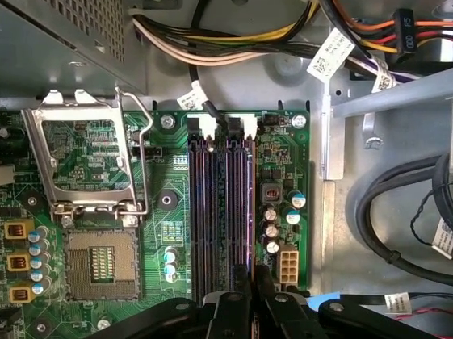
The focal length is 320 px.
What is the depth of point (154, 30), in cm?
15.7
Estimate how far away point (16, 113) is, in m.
0.171
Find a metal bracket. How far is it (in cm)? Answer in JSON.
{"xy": [390, 96], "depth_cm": 11.7}
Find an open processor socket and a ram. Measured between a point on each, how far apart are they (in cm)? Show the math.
Open processor socket: pixel (100, 261), depth ≈ 18.2 cm
Ram: pixel (250, 213), depth ≈ 16.9 cm
Offset across the image ≈ 9.0 cm
Depth offset = 18.2 − 16.9 = 1.3 cm
Straight-line distance = √(offset across the image² + depth offset²) = √(9.0² + 1.3²) = 9.1 cm
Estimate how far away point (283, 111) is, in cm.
17.7
